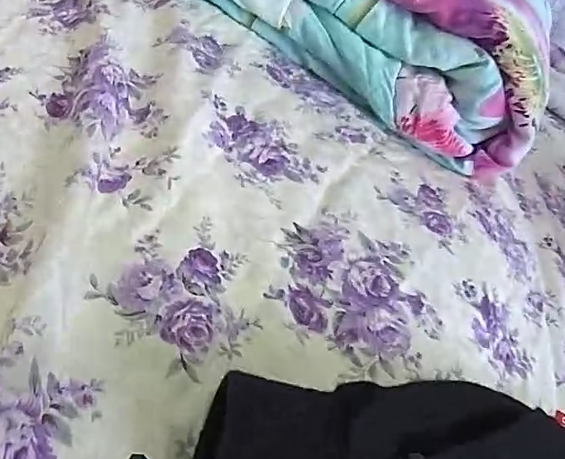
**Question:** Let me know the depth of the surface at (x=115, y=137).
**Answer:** about 8.2 in

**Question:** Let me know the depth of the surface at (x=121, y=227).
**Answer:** about 7.2 in

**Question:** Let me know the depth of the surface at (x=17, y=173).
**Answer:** about 7.1 in

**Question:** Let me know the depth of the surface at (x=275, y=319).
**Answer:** about 7.5 in

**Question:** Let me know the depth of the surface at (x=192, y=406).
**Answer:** about 6.1 in

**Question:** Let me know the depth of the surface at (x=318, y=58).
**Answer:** about 12.9 in

